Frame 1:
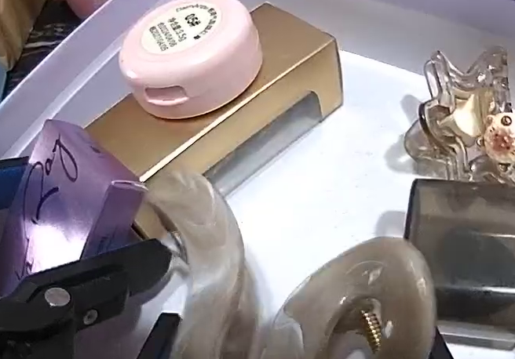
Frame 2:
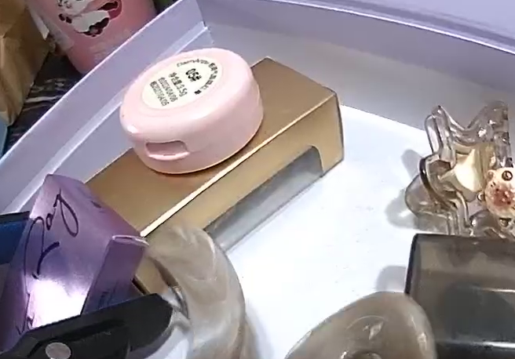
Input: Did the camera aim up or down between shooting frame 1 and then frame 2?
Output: up
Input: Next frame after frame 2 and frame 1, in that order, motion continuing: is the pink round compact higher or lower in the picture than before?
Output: higher
